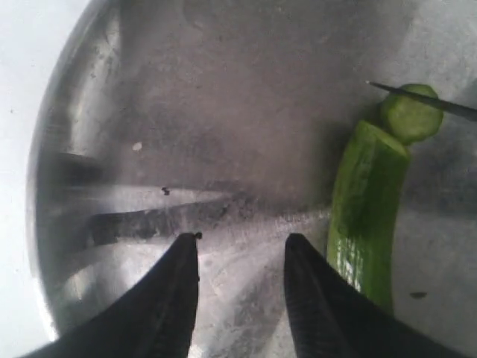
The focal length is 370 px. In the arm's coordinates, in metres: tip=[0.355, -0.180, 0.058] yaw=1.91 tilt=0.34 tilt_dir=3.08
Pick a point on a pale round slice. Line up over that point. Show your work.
Pale round slice: pixel (411, 116)
Spot straight below the gripper: (229, 232)
Error right in the picture: about 0.067 m
Error up in the picture: about 0.048 m
Picture right, in the arm's axes = (cos(yaw), sin(yaw)) = (cos(1.91), sin(1.91)) = (-0.333, 0.943)
Picture up, in the arm's axes = (-sin(yaw), cos(yaw)) = (-0.943, -0.333)
Move = error right * picture right + error up * picture up = 0.067 * (-0.333, 0.943) + 0.048 * (-0.943, -0.333) = (-0.068, 0.047) m
Goal = tip + move = (0.355, -0.180) + (-0.068, 0.047) = (0.287, -0.133) m
Length of the move = sqrt((-0.068)^2 + 0.047^2) = 0.083 m
Already lined up (within 0.02 m)? 0.083 >= 0.02, so no
